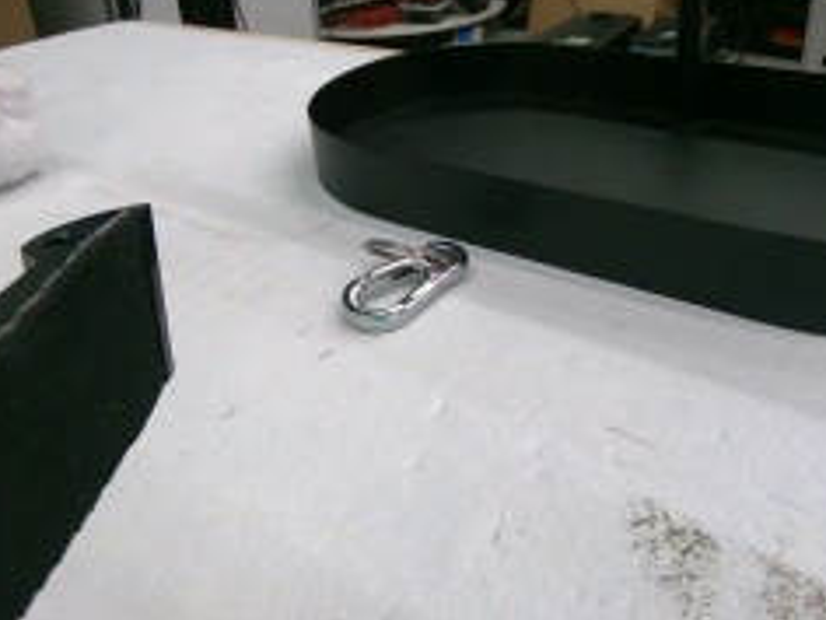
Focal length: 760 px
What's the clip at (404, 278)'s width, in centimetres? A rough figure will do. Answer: Roughly 3cm.
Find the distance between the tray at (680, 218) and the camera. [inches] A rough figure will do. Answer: Roughly 9in.
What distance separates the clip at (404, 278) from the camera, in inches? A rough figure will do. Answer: Roughly 10in.
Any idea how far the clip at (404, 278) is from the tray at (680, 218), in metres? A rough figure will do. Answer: Roughly 0.09m.
